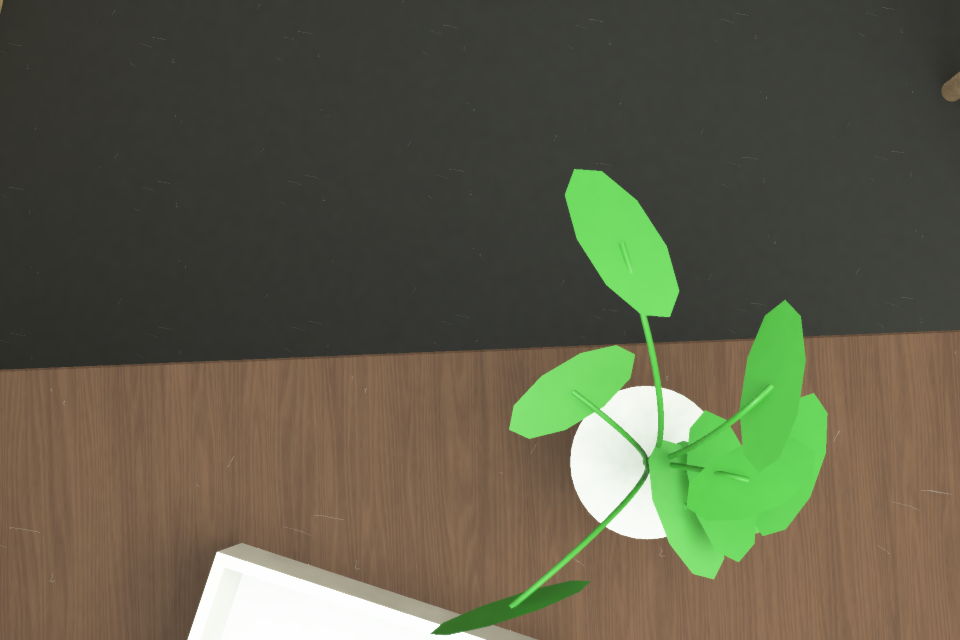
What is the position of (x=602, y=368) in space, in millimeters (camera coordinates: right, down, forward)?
(87, 34, 1077)

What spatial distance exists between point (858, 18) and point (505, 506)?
1076mm

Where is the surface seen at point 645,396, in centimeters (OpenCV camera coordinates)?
(13.0, 6.0, 120.0)

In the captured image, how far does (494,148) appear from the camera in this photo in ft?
6.745

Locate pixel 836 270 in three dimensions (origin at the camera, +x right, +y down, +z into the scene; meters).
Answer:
(0.477, -0.066, 2.039)

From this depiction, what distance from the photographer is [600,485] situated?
3.917 feet

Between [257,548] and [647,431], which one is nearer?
[647,431]

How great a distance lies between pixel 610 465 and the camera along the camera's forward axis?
3.922 feet

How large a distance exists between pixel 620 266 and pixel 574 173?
0.064 m

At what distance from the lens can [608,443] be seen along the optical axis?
1.197 m

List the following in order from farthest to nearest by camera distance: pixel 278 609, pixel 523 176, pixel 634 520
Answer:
1. pixel 523 176
2. pixel 278 609
3. pixel 634 520

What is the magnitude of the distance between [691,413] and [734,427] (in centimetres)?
12.0

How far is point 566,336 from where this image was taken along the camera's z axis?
6.670ft

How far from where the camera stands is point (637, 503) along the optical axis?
119.3cm

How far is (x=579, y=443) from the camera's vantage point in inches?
47.12

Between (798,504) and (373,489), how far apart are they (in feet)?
1.269

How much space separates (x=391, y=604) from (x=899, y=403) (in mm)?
467

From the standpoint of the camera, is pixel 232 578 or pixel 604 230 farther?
pixel 232 578

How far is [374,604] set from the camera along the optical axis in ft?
3.854

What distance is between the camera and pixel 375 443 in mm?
1305

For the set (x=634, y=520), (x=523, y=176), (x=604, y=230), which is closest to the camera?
(x=604, y=230)

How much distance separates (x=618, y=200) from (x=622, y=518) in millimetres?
345
